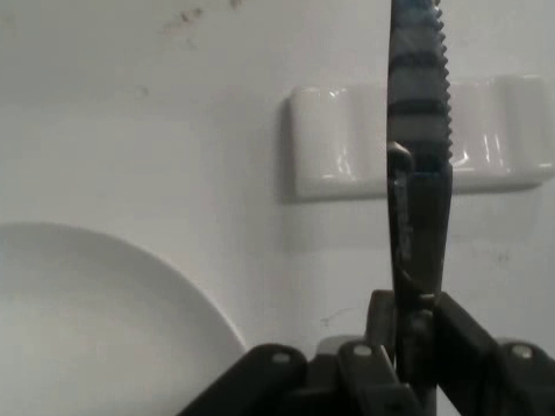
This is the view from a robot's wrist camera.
Question: Camera-to-knife @ (418, 134) range? I need it in centimeters.
Answer: 16.4cm

Question: Depth reading at the white plate @ (40, 366)? I need it in centimeters.
Answer: 26.9cm

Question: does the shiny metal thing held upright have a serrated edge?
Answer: yes, it has a row of small teeth along one edge.

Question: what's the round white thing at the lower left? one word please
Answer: plate

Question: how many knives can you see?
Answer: there is one knife.

